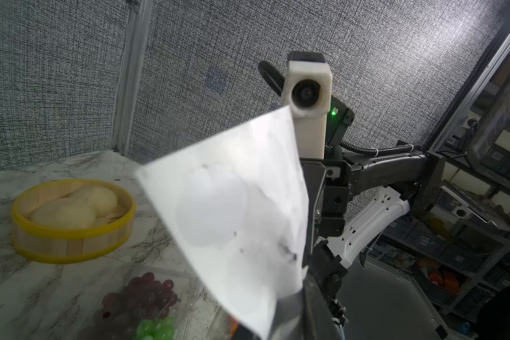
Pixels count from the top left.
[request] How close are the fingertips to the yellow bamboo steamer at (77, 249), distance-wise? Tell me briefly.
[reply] Something like 41.9 cm.
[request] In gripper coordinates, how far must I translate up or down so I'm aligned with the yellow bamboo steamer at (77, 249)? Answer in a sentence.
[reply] It's 16.2 cm down.
